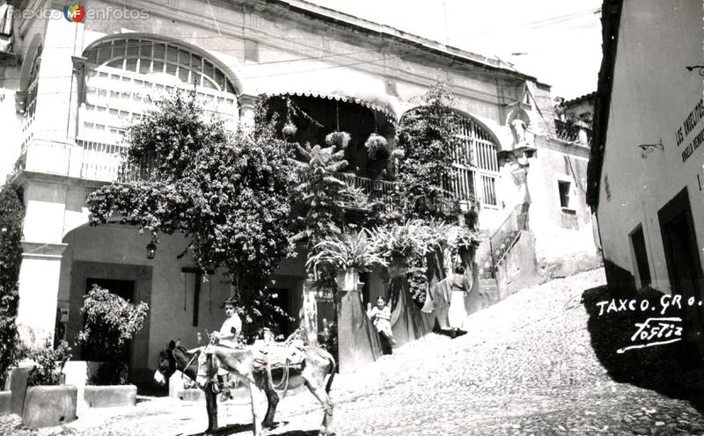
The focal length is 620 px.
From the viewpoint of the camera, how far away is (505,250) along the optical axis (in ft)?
66.6

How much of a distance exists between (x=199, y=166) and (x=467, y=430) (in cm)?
1015

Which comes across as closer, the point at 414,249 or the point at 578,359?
the point at 578,359

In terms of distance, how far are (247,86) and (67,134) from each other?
17.1 feet

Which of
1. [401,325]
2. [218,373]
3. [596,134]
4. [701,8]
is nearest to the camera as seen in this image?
[701,8]

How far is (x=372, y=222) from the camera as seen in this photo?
63.2 ft

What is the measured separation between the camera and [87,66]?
1591 cm

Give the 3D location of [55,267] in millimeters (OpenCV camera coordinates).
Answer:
(-6712, 1127, 13977)

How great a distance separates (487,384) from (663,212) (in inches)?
152

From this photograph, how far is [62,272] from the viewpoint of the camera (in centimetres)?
1616

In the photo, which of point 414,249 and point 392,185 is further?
point 392,185

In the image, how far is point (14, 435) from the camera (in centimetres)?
1053

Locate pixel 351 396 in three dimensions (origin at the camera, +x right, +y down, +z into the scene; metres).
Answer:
(-0.01, 3.32, 11.50)

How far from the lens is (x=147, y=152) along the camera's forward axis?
15484 millimetres

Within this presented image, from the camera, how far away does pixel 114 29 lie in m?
16.2

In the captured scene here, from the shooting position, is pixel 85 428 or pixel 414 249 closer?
pixel 85 428

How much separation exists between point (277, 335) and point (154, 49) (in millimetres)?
8542

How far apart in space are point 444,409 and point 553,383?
175 centimetres

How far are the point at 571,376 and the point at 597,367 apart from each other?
48cm

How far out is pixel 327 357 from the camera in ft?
29.8

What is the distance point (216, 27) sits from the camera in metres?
17.8

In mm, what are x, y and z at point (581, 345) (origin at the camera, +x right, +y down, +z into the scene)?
(4075, 2260, 10961)

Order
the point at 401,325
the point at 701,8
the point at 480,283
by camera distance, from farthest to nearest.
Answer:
the point at 480,283 > the point at 401,325 > the point at 701,8
